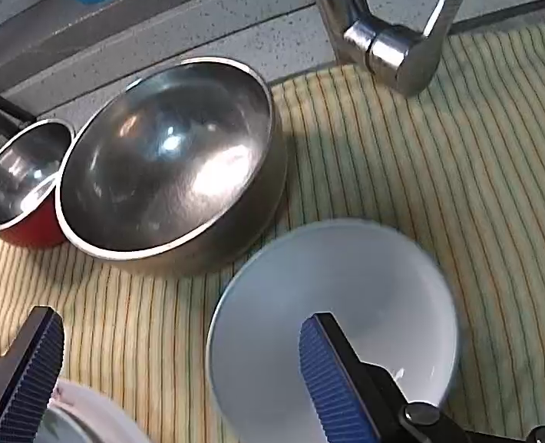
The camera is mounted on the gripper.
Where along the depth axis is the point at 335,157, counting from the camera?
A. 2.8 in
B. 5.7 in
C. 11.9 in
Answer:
C
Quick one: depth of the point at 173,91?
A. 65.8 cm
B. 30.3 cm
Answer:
B
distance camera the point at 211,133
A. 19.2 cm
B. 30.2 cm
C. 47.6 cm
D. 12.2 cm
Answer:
B
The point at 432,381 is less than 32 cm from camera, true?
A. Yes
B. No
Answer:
A
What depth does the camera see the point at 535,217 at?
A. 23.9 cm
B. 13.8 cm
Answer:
A
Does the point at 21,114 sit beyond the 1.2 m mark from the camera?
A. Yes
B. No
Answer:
B
